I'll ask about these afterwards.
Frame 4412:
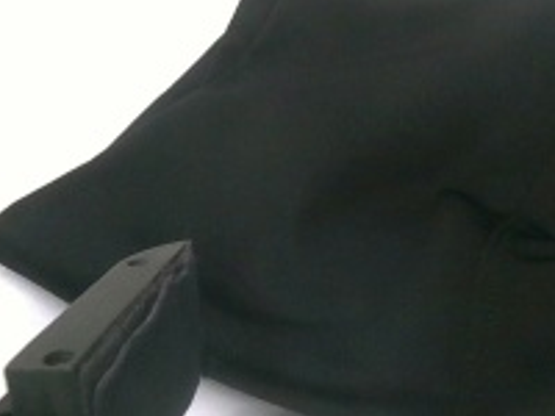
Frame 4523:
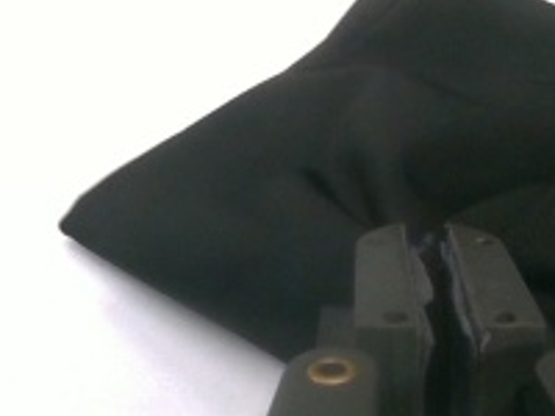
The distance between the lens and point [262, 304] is 118 mm.
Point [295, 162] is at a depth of 161 mm.
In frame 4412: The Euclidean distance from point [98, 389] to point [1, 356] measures 93 mm.
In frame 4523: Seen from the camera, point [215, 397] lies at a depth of 126 mm.
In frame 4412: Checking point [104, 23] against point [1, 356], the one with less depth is point [1, 356].
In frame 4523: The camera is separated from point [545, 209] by 156 mm.
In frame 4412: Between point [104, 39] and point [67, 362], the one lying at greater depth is point [104, 39].
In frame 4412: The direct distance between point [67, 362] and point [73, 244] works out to 89 mm.
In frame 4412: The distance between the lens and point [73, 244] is 153 mm.
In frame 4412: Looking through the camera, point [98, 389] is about 68 mm away.
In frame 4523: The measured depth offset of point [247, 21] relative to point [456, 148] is 27 mm.
